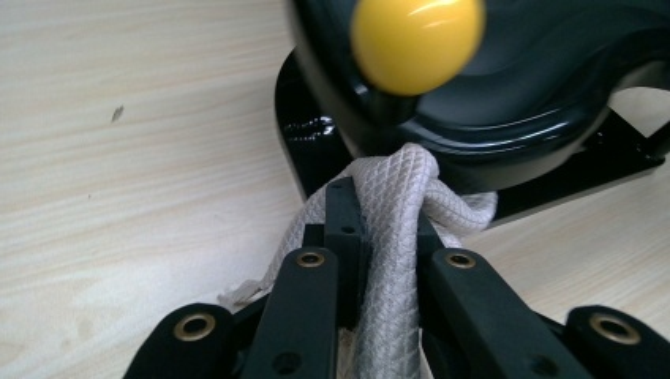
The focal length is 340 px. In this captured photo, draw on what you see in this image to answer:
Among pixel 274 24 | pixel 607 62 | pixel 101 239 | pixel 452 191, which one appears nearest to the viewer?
pixel 452 191

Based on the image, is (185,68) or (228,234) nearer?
(228,234)

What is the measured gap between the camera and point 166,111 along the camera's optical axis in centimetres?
24.8

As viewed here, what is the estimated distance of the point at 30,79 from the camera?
254 mm

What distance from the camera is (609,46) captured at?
140mm

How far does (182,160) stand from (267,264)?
0.309 feet

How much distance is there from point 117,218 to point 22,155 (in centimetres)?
8.3

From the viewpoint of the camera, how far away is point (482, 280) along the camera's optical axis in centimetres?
6.6

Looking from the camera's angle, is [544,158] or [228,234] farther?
[228,234]

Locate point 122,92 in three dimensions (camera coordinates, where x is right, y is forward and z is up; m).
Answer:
(-0.159, 0.255, 0.073)

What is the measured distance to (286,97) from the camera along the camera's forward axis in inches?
9.81

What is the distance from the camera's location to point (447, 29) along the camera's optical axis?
0.081 metres

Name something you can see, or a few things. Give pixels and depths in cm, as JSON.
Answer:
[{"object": "yellow knob", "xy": [414, 41], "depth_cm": 8.2}, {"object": "cloth", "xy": [395, 229], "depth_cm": 8.3}]

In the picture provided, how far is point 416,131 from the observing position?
3.86 inches

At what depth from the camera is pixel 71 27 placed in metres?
0.296

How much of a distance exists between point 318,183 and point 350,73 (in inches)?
4.30

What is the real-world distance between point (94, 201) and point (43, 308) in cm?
6.2

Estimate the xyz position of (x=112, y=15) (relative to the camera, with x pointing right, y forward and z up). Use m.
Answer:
(-0.204, 0.312, 0.161)
